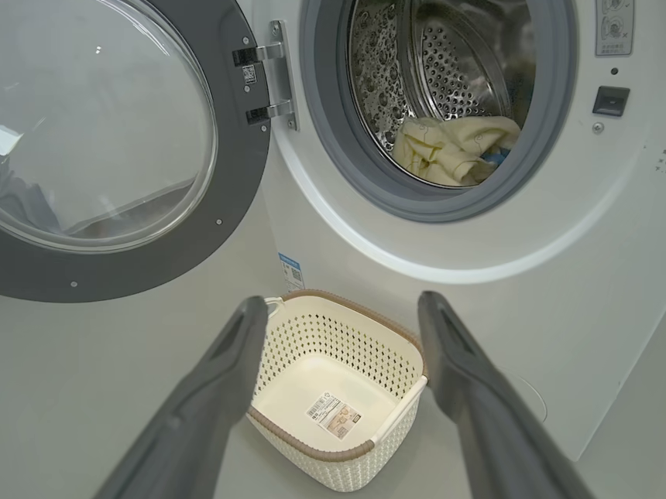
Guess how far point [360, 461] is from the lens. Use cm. 41.9 centimetres
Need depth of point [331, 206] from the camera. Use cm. 60.9 centimetres
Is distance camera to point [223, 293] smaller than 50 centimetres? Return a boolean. false
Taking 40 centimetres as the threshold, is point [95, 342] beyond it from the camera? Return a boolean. true
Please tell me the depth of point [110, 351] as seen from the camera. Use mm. 802 millimetres
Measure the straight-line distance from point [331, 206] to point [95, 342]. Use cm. 61.5 centimetres
